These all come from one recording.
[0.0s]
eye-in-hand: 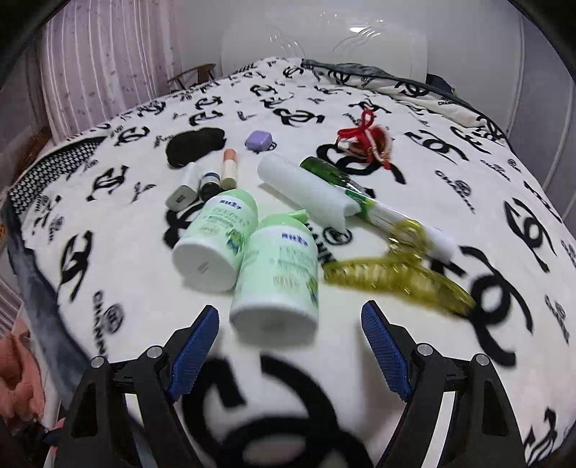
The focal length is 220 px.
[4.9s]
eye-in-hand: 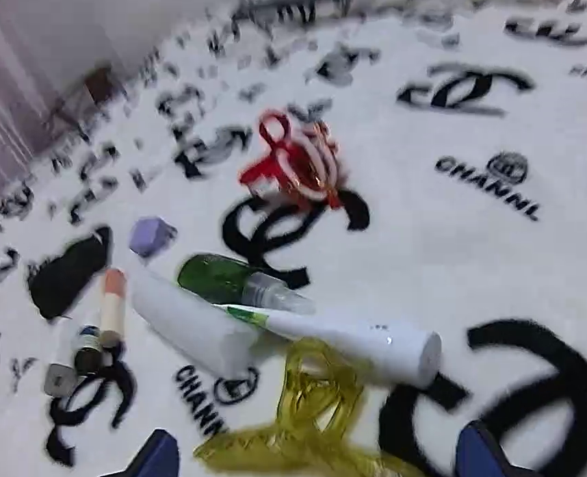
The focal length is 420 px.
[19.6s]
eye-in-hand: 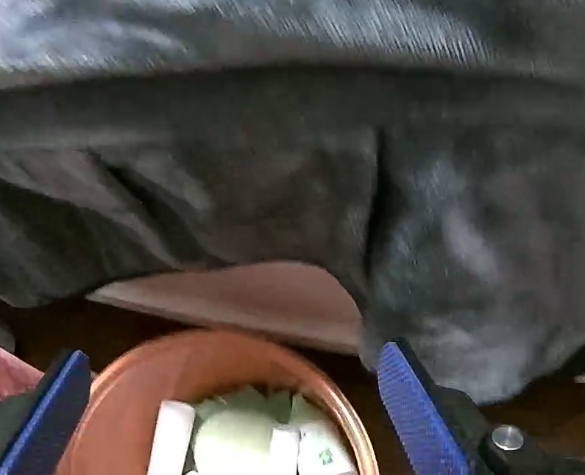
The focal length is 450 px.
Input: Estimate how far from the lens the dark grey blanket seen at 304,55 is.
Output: 0.100 metres.
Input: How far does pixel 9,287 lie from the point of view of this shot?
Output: 0.259 metres.
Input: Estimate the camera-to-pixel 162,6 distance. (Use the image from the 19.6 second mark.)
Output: 0.100 metres.
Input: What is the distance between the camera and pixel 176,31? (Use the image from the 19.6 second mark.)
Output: 0.103 metres.
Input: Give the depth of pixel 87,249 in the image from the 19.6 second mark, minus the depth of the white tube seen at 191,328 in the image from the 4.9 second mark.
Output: 0.036 metres.
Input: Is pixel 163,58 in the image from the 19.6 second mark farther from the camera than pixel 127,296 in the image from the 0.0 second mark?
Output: No.
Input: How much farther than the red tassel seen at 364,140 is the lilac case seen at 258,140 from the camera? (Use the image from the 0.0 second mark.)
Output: 0.046 metres.
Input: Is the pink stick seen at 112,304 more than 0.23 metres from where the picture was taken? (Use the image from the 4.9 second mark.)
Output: Yes.
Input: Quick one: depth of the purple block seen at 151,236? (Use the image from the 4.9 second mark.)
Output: 0.343 metres.
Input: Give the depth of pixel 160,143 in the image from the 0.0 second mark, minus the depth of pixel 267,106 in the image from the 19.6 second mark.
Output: 0.237 metres.
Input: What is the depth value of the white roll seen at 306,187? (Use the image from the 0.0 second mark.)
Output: 0.189 metres.
